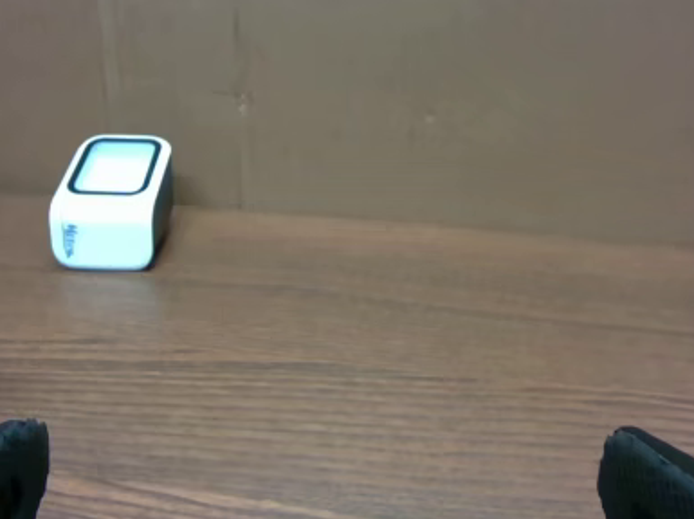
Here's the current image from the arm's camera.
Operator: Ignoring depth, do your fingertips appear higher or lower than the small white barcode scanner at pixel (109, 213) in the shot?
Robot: Lower.
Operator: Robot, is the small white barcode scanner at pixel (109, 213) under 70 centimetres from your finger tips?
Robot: Yes.
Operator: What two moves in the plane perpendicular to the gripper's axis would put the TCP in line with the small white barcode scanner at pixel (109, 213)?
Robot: 18.3 centimetres to the left and 11.4 centimetres down.
